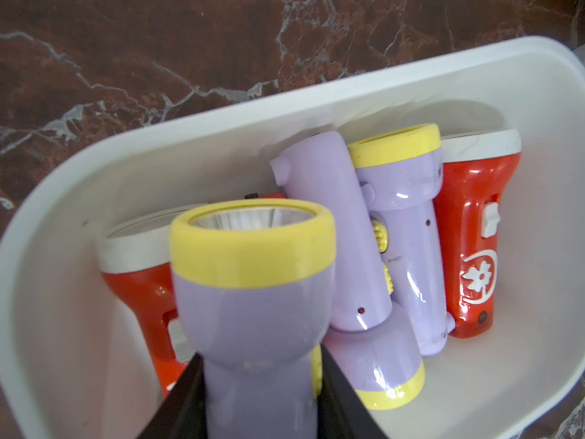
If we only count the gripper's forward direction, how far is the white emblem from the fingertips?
51 mm
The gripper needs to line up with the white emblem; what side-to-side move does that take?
right 127 mm
